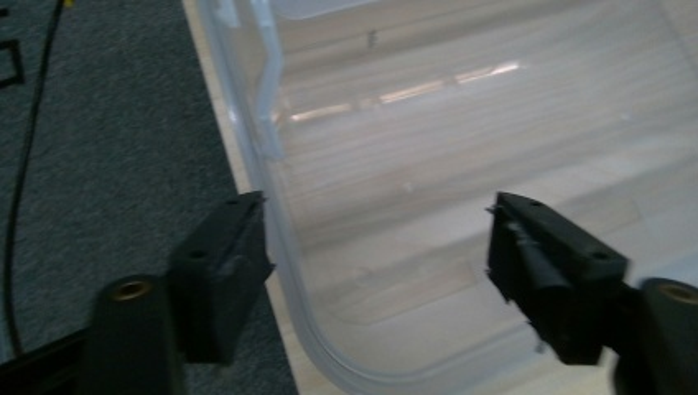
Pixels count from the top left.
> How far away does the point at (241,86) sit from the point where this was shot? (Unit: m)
0.22 m.
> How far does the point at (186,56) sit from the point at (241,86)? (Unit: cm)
I'd say 81 cm.
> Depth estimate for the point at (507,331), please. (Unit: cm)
Maybe 21 cm.
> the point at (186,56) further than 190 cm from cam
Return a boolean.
false
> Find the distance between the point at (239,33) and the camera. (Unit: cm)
It's roughly 23 cm from the lens.
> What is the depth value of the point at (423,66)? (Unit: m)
I'd say 0.24 m.
